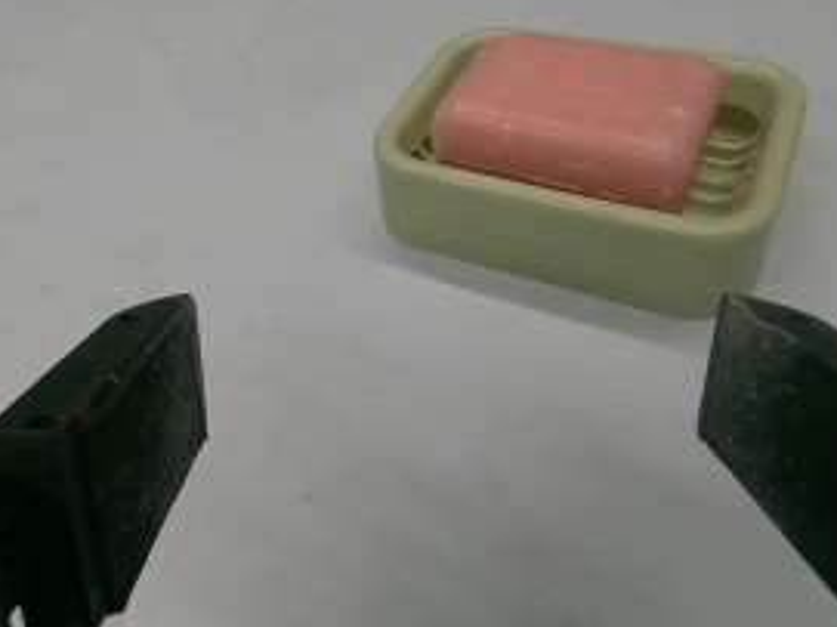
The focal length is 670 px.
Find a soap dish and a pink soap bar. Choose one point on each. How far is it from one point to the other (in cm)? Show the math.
Soap dish: pixel (659, 260), depth ≈ 18.5 cm
Pink soap bar: pixel (569, 115), depth ≈ 19.0 cm
Offset across the image ≈ 4.8 cm
Depth offset = 19.0 - 18.5 = 0.5 cm
Distance = √(offset across the image² + depth offset²) = √(4.8² + 0.5²) = 4.8 cm
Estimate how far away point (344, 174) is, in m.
0.260
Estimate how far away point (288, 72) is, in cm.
31.2
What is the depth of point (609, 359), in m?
0.192
